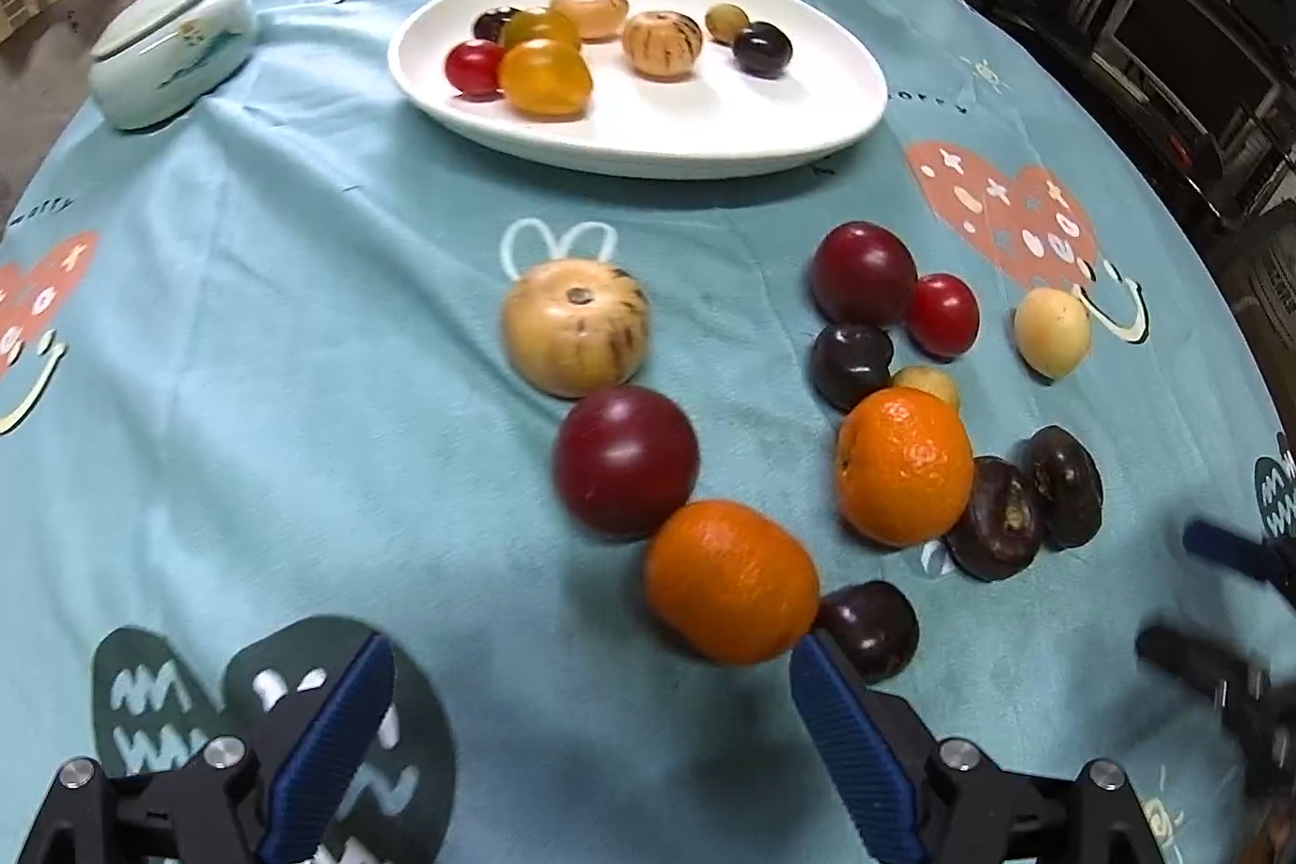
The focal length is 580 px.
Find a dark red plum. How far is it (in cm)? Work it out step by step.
Position in the image: (626, 460)
Edges: (590, 531), (659, 393)
Span in pixels = √((659 - 590)² + (531 - 393)²) = 154 px
Physical span ≈ 4.0 cm
Depth = focal length × physical span / span in pixels = 580 × 4.0 / 154 = 15.1 cm
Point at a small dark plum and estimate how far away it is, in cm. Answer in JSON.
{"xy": [868, 631], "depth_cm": 13.5}
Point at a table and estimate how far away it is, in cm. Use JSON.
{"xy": [234, 372], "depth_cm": 18.3}
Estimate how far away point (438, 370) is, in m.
0.185
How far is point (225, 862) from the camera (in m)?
0.047
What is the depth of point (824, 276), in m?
0.180
